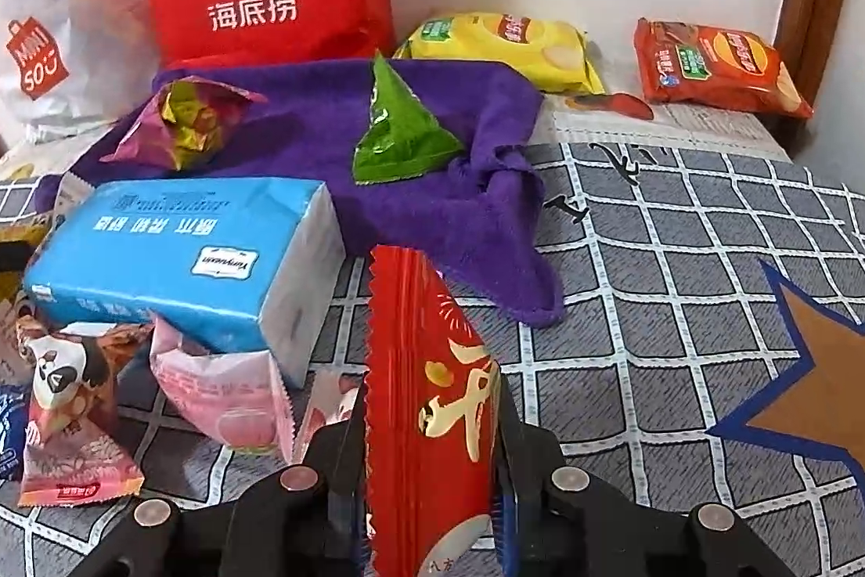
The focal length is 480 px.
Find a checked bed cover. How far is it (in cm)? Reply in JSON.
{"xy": [698, 280], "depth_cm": 23.6}
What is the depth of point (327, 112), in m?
0.382
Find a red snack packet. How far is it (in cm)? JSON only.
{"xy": [425, 427], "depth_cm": 7.7}
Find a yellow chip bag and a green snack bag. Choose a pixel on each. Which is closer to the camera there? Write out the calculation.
Yellow chip bag: pixel (502, 45), depth ≈ 40.2 cm
Green snack bag: pixel (397, 128), depth ≈ 29.1 cm
Comparison: 29.1 < 40.2
Closer to the camera: green snack bag
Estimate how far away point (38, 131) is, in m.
0.426
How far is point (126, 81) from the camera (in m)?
0.417
